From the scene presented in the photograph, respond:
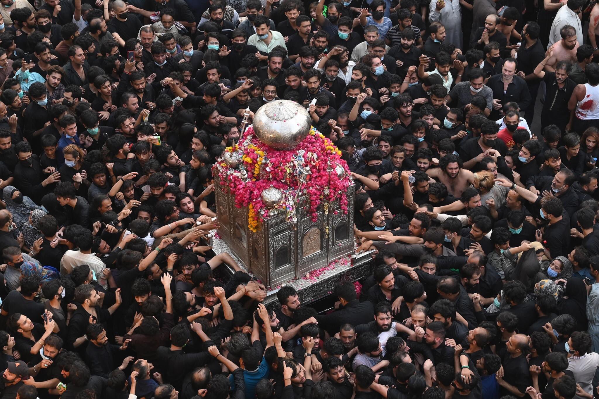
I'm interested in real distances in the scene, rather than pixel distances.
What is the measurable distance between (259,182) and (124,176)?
9.22 feet

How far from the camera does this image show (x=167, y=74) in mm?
14672

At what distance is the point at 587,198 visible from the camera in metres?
11.4

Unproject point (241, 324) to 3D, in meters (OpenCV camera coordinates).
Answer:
(-0.77, 1.66, 9.40)

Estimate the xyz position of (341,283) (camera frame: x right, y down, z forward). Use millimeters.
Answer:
(598, 1197, 10047)

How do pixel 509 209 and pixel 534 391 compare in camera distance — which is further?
pixel 509 209

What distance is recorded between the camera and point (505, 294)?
9.53 m

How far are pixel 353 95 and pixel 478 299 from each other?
525cm

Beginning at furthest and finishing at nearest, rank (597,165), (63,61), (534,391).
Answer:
(63,61), (597,165), (534,391)

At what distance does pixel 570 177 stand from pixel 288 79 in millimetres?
5580

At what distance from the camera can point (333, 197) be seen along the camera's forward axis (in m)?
10.2

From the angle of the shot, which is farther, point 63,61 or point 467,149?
point 63,61

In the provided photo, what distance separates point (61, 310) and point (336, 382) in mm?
3828

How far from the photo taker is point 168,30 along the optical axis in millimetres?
15938

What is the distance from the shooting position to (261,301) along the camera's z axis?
33.3ft

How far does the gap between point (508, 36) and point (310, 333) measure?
9.83m

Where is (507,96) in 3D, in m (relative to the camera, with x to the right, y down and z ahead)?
(4.16, -2.06, 14.21)

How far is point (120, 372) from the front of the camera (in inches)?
333

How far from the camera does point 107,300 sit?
10.0m

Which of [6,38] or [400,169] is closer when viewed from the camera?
[400,169]

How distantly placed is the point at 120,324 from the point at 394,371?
13.2 ft

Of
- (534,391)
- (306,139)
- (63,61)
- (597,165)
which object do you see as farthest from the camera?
(63,61)

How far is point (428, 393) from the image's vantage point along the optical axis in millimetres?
8047
